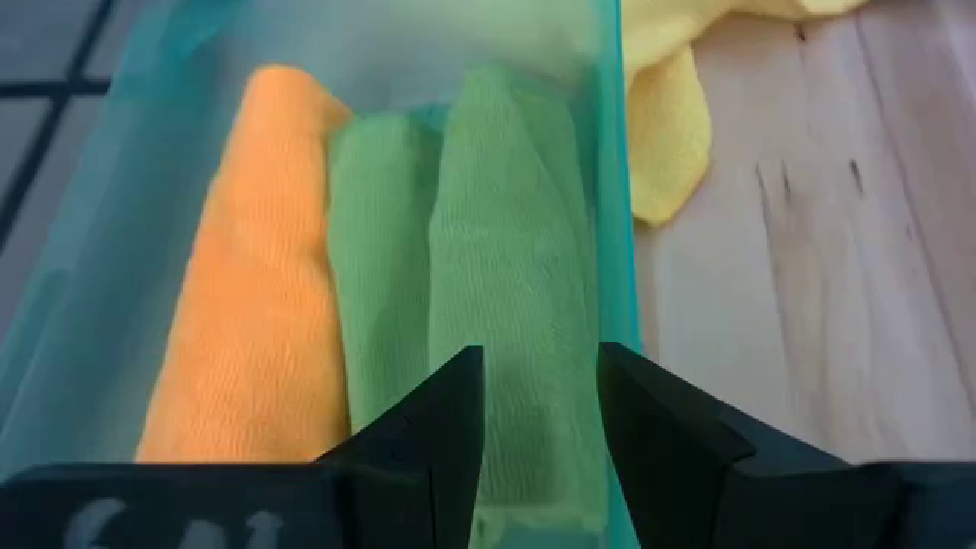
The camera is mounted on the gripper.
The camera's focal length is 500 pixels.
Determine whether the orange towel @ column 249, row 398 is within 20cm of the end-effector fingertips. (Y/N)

Y.

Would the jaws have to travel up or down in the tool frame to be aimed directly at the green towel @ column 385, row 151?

Up.

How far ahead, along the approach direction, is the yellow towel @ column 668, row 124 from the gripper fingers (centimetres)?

12.4cm.

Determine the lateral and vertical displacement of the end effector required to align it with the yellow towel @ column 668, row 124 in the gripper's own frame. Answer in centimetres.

Right 6.5cm, up 4.6cm.

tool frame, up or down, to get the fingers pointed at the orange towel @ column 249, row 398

Down.

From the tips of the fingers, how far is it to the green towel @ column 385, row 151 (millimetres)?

104mm.

